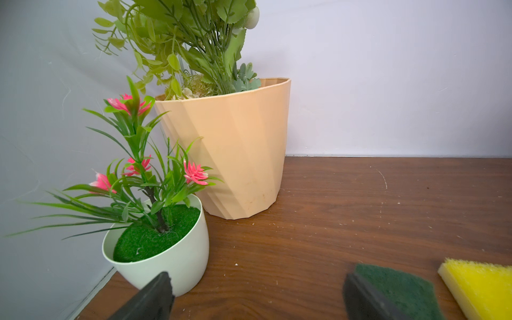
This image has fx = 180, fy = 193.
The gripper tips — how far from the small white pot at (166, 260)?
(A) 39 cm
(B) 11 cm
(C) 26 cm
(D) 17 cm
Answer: B
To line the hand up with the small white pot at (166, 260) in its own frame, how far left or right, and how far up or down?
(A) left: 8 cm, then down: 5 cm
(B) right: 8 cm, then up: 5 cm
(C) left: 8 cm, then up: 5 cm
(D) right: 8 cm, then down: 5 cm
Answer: A
